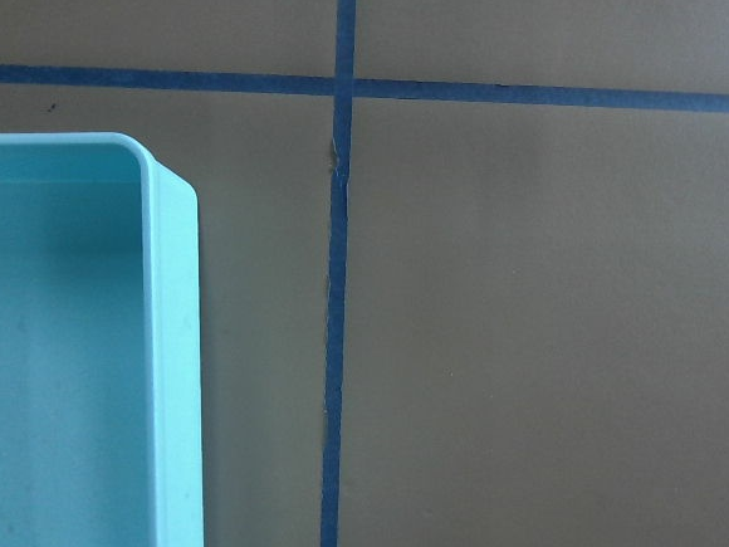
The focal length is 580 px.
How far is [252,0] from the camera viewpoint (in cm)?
32.0

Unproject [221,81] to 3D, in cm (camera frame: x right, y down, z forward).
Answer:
(-7.9, -10.7, 32.2)

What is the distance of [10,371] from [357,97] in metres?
0.248

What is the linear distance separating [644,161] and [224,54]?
245 millimetres

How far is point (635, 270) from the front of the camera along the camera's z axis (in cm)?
33.4

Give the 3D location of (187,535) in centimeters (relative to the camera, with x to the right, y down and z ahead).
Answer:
(-8.9, 13.2, 29.6)

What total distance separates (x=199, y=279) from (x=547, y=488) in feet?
0.776

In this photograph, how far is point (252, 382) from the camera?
33.5 centimetres

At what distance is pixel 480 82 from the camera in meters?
0.325

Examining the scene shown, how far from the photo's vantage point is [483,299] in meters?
0.334

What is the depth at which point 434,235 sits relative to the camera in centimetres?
33.1

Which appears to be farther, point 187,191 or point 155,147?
point 155,147

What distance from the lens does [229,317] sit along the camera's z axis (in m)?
0.332

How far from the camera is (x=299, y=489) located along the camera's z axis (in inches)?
13.40

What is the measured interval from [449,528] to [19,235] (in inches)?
11.67

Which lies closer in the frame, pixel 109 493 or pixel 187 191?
pixel 187 191

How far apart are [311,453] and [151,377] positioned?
0.133 meters

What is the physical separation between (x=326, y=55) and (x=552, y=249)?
16.9 cm

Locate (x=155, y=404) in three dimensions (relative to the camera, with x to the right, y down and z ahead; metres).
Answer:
(-0.084, 0.052, 0.235)

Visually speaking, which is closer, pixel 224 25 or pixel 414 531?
pixel 224 25

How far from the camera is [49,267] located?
1.068ft
